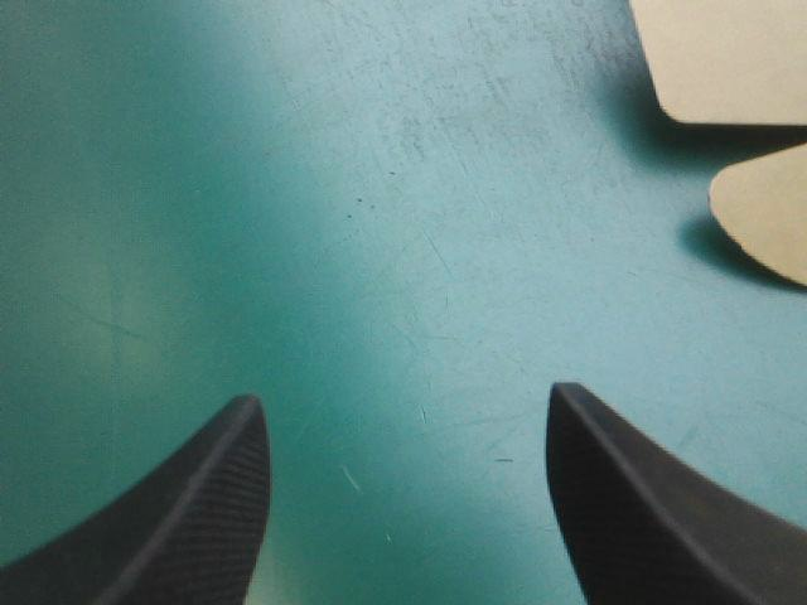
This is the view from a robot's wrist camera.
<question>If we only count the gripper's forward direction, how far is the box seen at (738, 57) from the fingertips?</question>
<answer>34 centimeters</answer>
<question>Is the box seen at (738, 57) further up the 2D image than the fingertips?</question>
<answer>Yes</answer>
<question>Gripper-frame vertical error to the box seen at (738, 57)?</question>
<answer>Up by 6 centimeters</answer>
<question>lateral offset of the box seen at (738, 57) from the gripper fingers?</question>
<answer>Right by 23 centimeters</answer>
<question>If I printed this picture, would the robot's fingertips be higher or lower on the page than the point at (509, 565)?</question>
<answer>Higher</answer>
